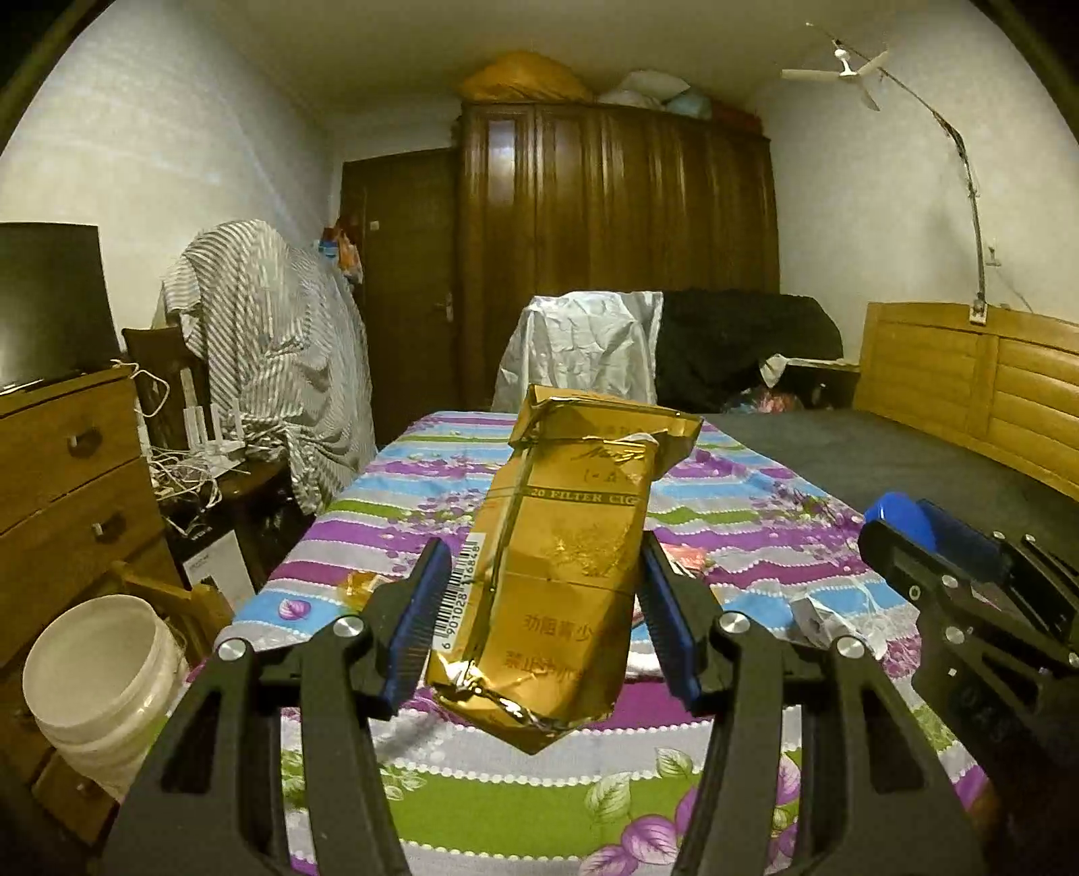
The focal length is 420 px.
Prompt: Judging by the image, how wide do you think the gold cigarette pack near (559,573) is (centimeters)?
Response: Approx. 4.4 cm.

